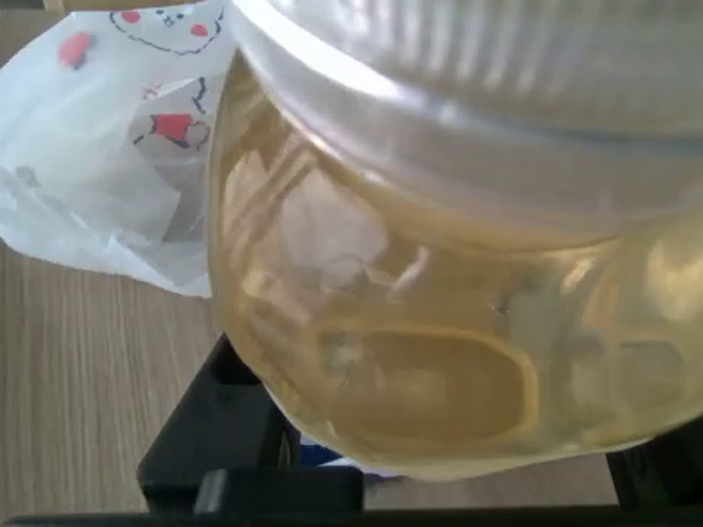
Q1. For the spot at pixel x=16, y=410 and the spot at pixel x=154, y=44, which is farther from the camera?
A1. The spot at pixel x=154, y=44

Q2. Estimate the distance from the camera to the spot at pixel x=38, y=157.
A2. 0.316m

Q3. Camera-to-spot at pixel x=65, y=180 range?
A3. 0.322m

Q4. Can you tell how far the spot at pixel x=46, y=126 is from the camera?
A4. 0.329m

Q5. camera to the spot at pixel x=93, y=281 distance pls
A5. 0.351m

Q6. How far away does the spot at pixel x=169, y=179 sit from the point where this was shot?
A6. 0.399m

